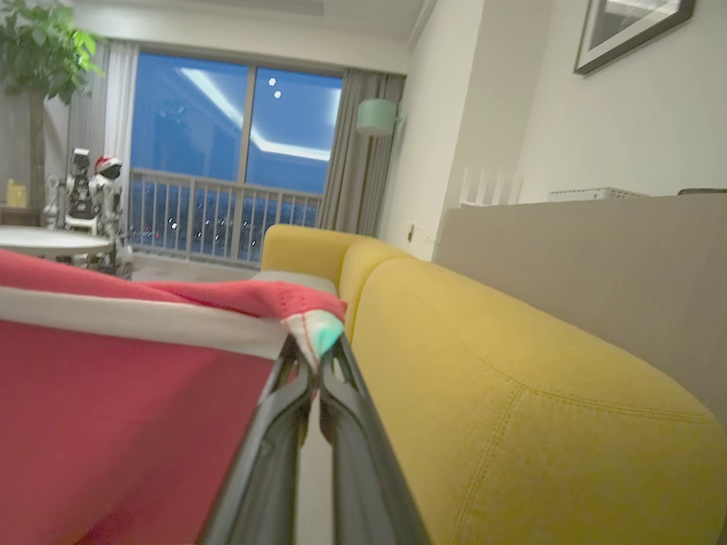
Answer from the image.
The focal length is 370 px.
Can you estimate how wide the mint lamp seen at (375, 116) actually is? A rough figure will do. about 31 cm
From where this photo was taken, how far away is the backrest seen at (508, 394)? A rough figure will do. about 39 cm
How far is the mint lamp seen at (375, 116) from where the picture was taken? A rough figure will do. about 280 cm
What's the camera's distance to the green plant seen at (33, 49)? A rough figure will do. about 249 cm
